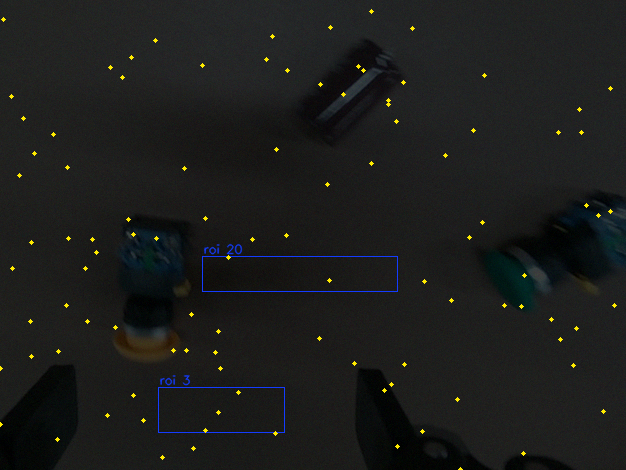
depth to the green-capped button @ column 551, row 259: 25.9cm
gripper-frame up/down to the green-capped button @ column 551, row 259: 1.9cm up
